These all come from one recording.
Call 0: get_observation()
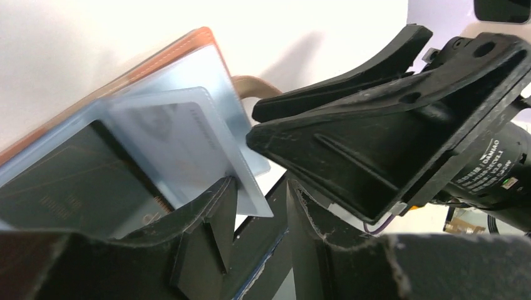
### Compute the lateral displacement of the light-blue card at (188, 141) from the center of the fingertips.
Something like 35mm left.

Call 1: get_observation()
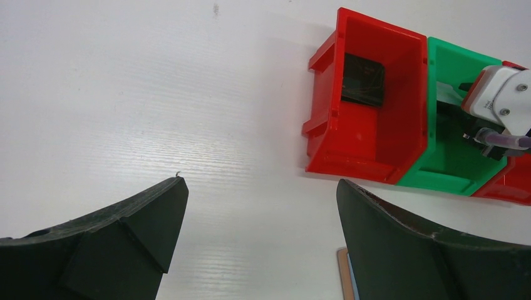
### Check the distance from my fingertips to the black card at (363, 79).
The black card at (363, 79) is 272mm away.

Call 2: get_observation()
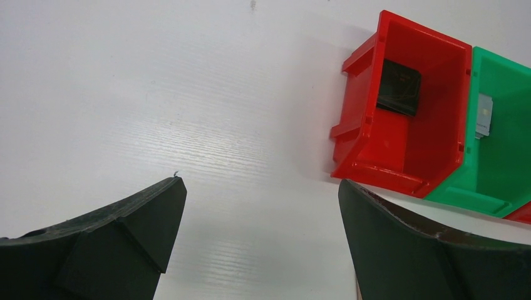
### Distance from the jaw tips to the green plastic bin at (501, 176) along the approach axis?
Around 119mm forward.

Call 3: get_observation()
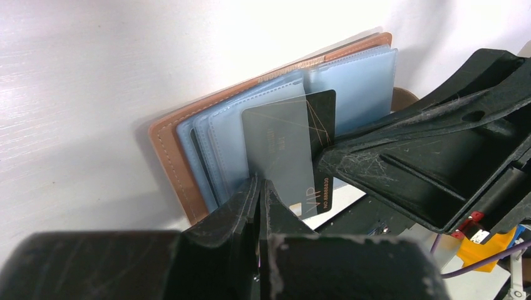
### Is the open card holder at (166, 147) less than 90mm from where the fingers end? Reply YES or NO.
YES.

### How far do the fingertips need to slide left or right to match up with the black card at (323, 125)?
My estimate is 35mm right.

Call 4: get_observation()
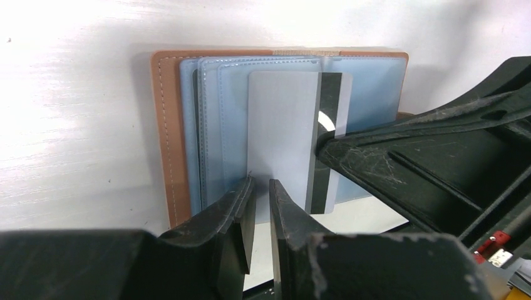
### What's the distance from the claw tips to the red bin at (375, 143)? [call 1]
267mm.

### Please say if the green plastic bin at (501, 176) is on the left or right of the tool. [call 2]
Right, I think.

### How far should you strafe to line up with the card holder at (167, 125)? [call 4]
42mm left, more or less.

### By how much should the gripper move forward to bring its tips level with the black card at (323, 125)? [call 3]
27mm in the pointing direction.

